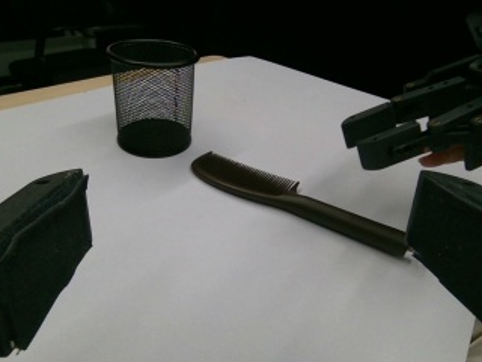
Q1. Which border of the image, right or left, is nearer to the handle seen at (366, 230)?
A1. Right.

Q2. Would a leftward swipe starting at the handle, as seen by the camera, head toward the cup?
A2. Yes.

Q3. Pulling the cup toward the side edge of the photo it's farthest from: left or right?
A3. Right.

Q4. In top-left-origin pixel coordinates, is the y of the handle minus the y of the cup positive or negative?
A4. Positive.

